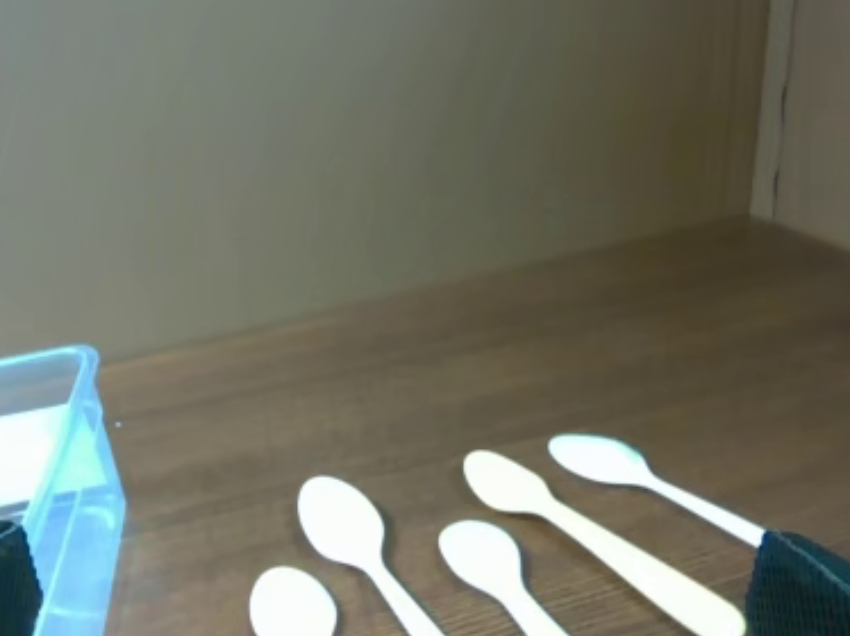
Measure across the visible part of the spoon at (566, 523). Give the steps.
Actual size ~ 16.4 cm
Opposite edges: (464, 460), (742, 633)
Size in the image = sqrt((742 - 464)**2 + (633 - 460)**2) = 327 px
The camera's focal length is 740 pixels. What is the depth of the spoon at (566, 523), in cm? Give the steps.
Depth = focal length * actual size / size in the image = 740 * 16.4 / 327 = 37.1 cm
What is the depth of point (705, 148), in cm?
68.9
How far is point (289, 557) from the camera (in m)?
0.371
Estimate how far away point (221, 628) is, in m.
0.335
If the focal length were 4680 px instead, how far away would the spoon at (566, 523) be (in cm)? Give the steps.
Depth = focal length * actual size / size in the image = 4680 * 16.4 / 327 = 234.7 cm
